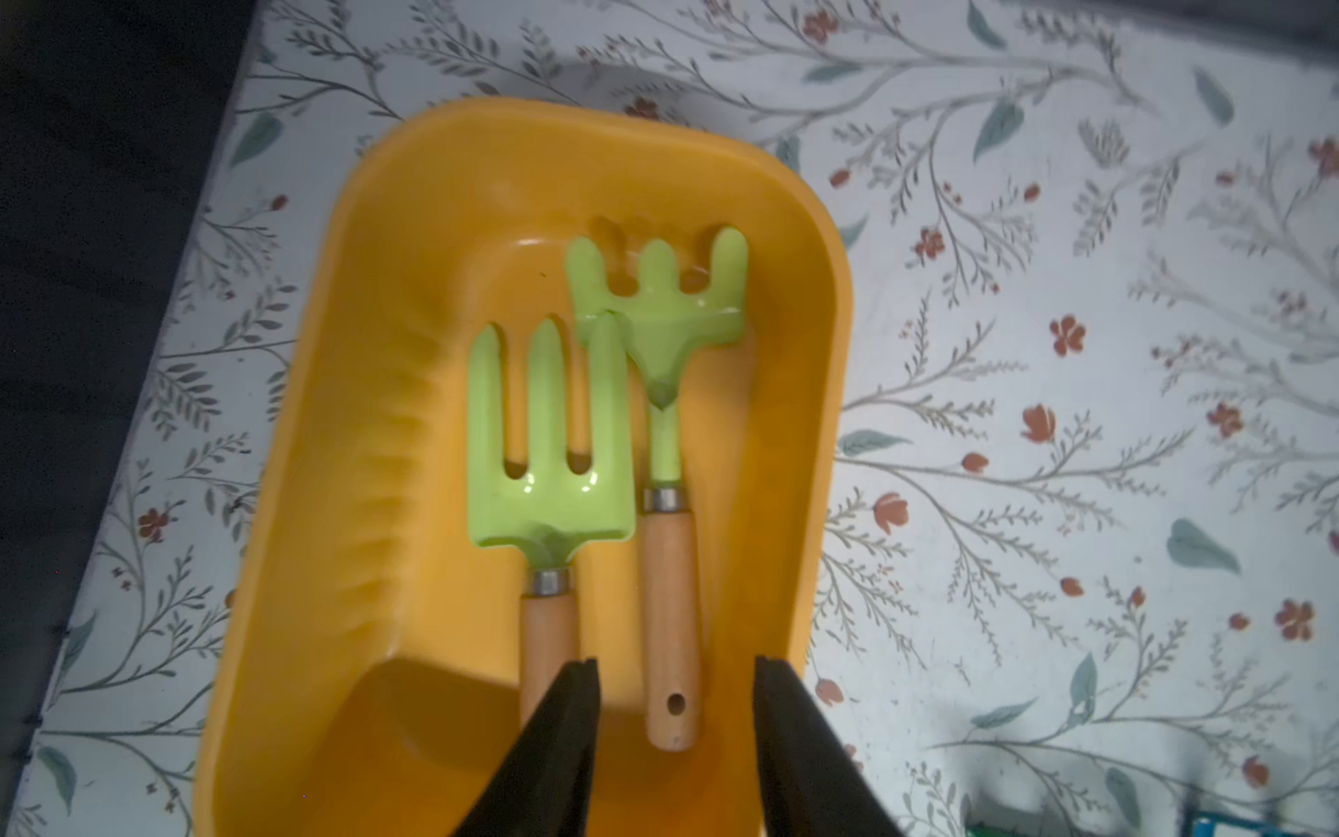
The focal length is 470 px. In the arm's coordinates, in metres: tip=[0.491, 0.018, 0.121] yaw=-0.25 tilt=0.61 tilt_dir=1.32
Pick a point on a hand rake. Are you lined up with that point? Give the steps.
Hand rake: pixel (670, 579)
Where the gripper would land if lowered straight down: (668, 592)
Offset right in the image ≈ 0.001 m
Offset up in the image ≈ 0.004 m
Image right, in the arm's axes = (cos(yaw), sin(yaw)) = (cos(-0.25), sin(-0.25)) = (0.969, -0.247)
Image up, in the arm's axes = (-sin(yaw), cos(yaw)) = (0.247, 0.969)
Move = offset right × image right + offset up × image up = 0.001 × (0.969, -0.247) + 0.004 × (0.247, 0.969) = (0.002, 0.004) m
New position = tip + move = (0.491, 0.018) + (0.002, 0.004) = (0.493, 0.022) m
Length of the move = √(0.002² + 0.004²) = 0.004 m
Lined up (within 0.02 m)? 0.004 < 0.02, so yes
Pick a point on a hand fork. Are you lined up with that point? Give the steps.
Hand fork: pixel (542, 448)
Where the gripper would land if lowered straight down: (668, 592)
Offset right in the image ≈ -0.053 m
Offset up in the image ≈ 0.054 m
Image right, in the arm's axes = (cos(yaw), sin(yaw)) = (cos(-0.25), sin(-0.25)) = (0.969, -0.247)
Image up, in the arm's axes = (-sin(yaw), cos(yaw)) = (0.247, 0.969)
Move = offset right × image right + offset up × image up = -0.053 × (0.969, -0.247) + 0.054 × (0.247, 0.969) = (-0.038, 0.065) m
New position = tip + move = (0.491, 0.018) + (-0.038, 0.065) = (0.453, 0.083) m
Length of the move = √((-0.038)² + 0.065²) = 0.075 m
Lined up (within 0.02 m)? 0.075 ≥ 0.02, so no
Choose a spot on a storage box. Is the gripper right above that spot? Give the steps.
Storage box: pixel (347, 434)
Where the gripper would land if lowered straight down: (668, 592)
Offset right in the image ≈ -0.112 m
Offset up in the image ≈ 0.055 m
Image right, in the arm's axes = (cos(yaw), sin(yaw)) = (cos(-0.25), sin(-0.25)) = (0.969, -0.247)
Image up, in the arm's axes = (-sin(yaw), cos(yaw)) = (0.247, 0.969)
Move = offset right × image right + offset up × image up = -0.112 × (0.969, -0.247) + 0.055 × (0.247, 0.969) = (-0.095, 0.081) m
New position = tip + move = (0.491, 0.018) + (-0.095, 0.081) = (0.396, 0.099) m
Length of the move = √((-0.095)² + 0.081²) = 0.125 m
Lined up (within 0.02 m)? 0.125 ≥ 0.02, so no
